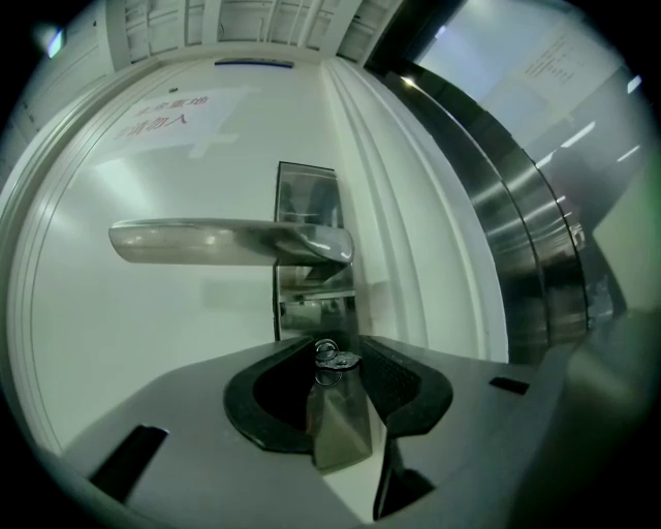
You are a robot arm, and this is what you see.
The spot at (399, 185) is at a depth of 148 millimetres.
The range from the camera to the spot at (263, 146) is 156 millimetres.
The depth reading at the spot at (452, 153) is 296 millimetres.
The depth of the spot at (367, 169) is 157 millimetres.
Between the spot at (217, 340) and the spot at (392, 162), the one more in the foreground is the spot at (217, 340).
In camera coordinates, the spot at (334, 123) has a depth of 216 millimetres.
